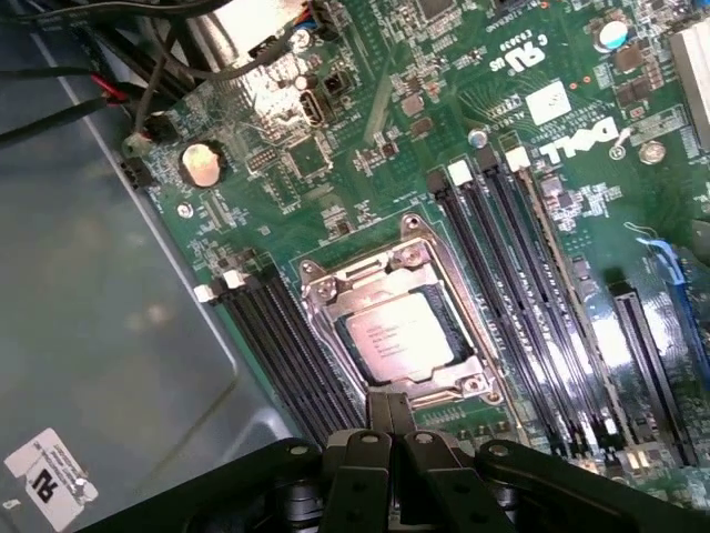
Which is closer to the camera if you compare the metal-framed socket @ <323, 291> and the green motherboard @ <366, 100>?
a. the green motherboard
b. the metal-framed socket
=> a
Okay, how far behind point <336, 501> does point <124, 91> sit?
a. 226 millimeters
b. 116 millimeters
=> b
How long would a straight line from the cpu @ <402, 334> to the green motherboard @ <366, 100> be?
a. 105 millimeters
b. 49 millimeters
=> a
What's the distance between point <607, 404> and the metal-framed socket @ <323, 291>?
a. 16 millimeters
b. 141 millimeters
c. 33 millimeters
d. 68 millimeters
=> b
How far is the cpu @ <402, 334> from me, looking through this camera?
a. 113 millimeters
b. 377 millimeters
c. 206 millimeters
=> c
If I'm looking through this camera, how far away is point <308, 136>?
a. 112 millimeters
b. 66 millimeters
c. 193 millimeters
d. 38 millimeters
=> c
